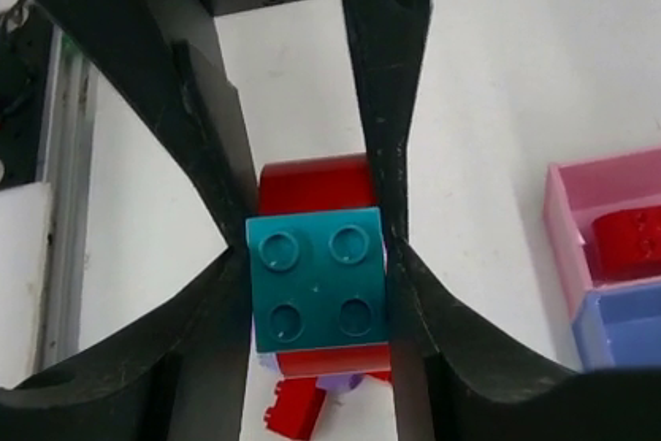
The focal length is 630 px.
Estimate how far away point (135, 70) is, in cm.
12.7
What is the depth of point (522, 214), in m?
0.415
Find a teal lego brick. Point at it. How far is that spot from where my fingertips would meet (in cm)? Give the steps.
Where the fingertips would meet: at (322, 257), depth ≈ 14.9 cm
Teal lego brick: at (314, 262), depth ≈ 14.4 cm
Ahead = object depth − fingertip depth = 14.4 − 14.9 = -0.5 cm
Right of the fingertips ≈ -0.2 cm
Down from the fingertips ≈ 0.1 cm
Distance = √(ahead² + right² + down²) = √((-0.5)² + (-0.2)² + 0.1²) = 0.5 cm
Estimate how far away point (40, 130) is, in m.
0.528
